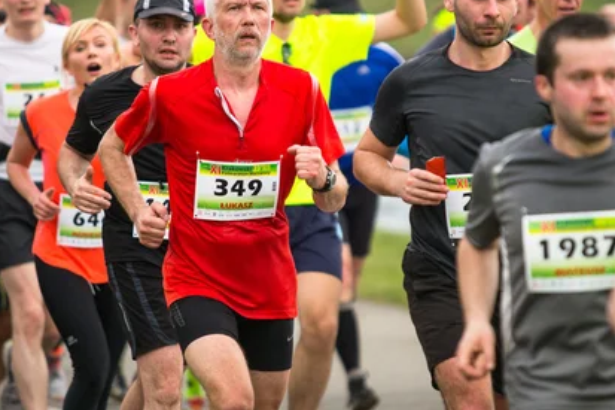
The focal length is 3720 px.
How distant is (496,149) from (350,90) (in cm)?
1125

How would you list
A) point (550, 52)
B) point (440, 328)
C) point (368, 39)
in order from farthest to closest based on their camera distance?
point (368, 39) → point (440, 328) → point (550, 52)

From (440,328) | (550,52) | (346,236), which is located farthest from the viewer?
(346,236)

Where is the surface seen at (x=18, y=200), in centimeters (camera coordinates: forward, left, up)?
(2049, 159, 2)

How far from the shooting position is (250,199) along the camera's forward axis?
1431 cm

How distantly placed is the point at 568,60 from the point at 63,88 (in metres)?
9.60

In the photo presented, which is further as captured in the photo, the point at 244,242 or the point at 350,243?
the point at 350,243

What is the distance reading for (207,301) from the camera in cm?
1425

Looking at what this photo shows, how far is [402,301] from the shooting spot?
1316 inches

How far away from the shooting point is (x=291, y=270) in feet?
48.2

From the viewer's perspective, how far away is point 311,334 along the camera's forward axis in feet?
60.2

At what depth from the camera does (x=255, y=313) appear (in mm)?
14460

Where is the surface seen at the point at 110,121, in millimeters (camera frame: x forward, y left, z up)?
(16223, 859, 364)

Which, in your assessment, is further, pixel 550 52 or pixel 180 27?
pixel 180 27

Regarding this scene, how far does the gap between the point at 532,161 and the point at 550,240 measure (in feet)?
0.94

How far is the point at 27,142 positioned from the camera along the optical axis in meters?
19.0

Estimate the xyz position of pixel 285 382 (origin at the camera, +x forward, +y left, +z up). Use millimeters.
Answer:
(14666, 88, -699)

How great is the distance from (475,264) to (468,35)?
3.52 meters

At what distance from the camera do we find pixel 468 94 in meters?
14.2

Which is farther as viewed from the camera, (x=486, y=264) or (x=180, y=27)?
(x=180, y=27)

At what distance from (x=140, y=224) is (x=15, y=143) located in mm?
5193

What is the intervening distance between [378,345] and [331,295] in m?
9.88

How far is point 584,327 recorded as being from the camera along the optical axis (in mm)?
10474
